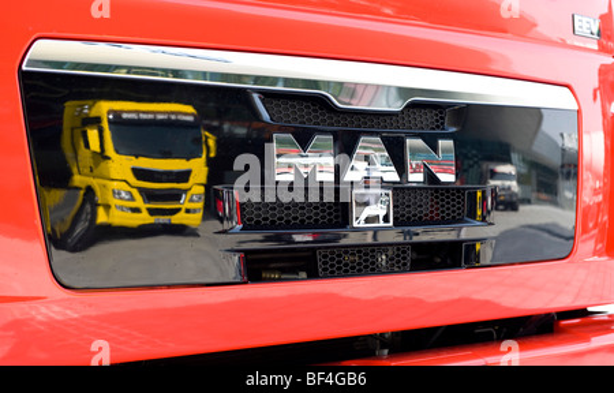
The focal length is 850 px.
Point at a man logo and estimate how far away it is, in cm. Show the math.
Position in the image: (363, 169)
Opposite edges: (273, 165), (455, 176)
Span in the image = √((455 − 273)² + (176 − 165)²) = 182 px
Actual span ≈ 53.6 cm
Depth = focal length × actual span ÷ span in the image = 850 × 53.6 ÷ 182 = 250.3 cm
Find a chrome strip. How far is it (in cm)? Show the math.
Position in the image: (292, 77)
Opposite edges: (26, 56), (575, 101)
Span in the image = √((575 − 26)² + (101 − 56)²) = 551 px
Actual span ≈ 155.3 cm
Depth = focal length × actual span ÷ span in the image = 850 × 155.3 ÷ 551 = 239.6 cm
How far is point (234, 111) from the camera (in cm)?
233.2
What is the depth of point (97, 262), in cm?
222.4
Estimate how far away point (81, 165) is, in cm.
219.0
